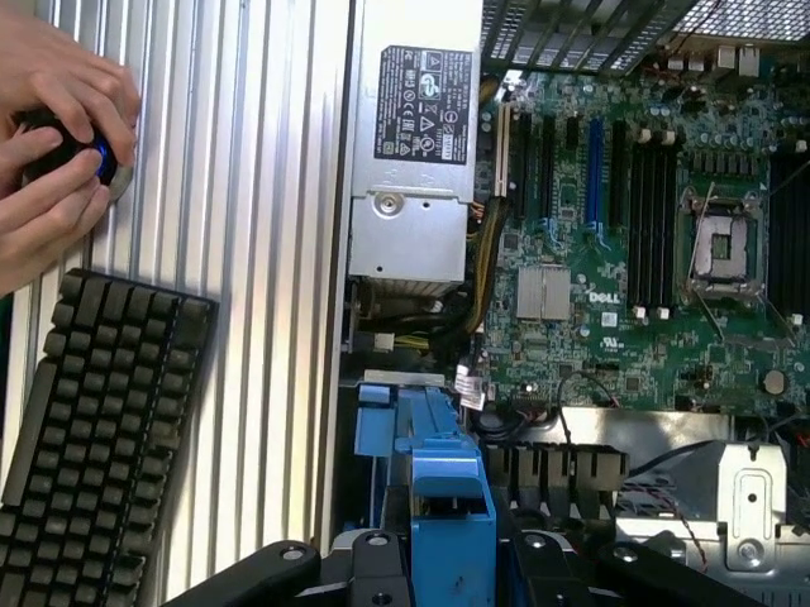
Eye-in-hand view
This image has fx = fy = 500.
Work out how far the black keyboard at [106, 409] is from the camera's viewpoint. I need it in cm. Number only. 38.4
